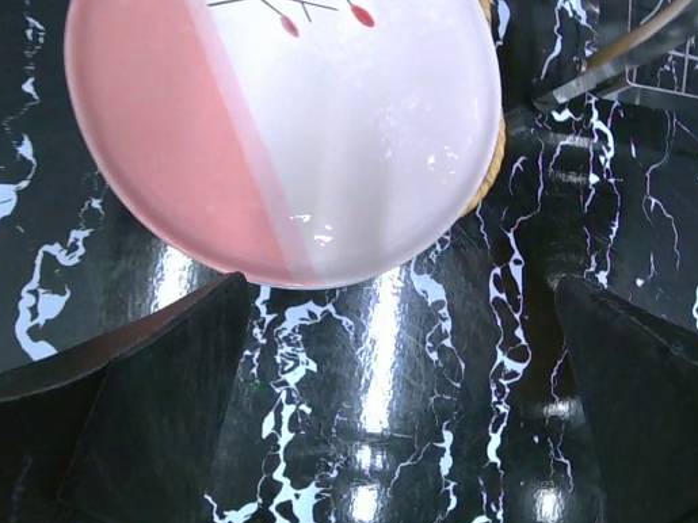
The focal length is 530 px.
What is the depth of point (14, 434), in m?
0.061
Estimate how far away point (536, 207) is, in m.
0.360
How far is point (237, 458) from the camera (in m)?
0.308
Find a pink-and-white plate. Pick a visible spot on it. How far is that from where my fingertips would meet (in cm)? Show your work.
Where the fingertips would meet: pixel (407, 290), depth ≈ 14.9 cm
Pink-and-white plate: pixel (283, 75), depth ≈ 25.8 cm
Forward = object depth − fingertip depth = 25.8 − 14.9 = 10.9 cm
Right of the fingertips ≈ -6.2 cm
Down from the fingertips ≈ -9.1 cm
Total distance = √(forward² + right² + down²) = √(10.9² + (-6.2)² + (-9.1)²) = 15.5 cm
